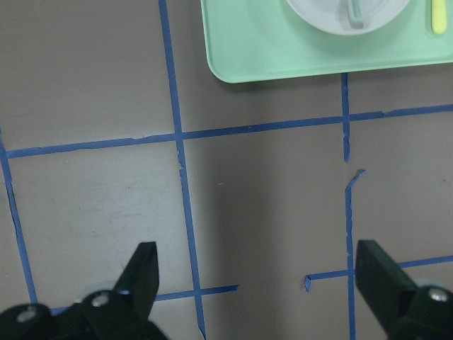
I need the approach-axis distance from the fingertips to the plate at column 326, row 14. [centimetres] 33 cm or so.
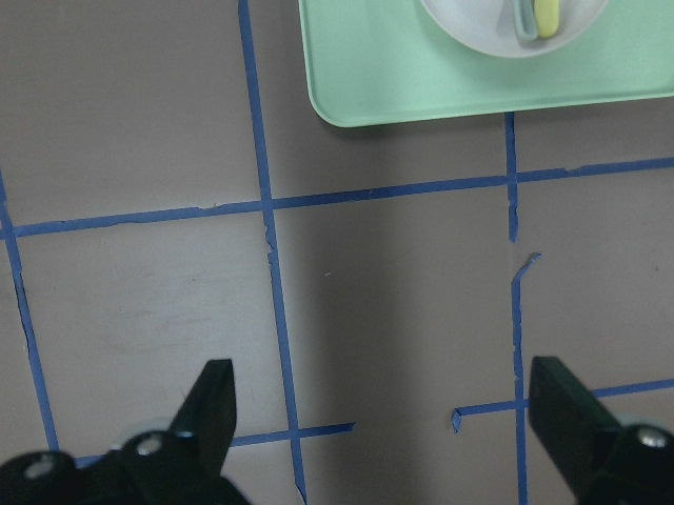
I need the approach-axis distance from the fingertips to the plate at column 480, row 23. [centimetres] 33 cm or so.
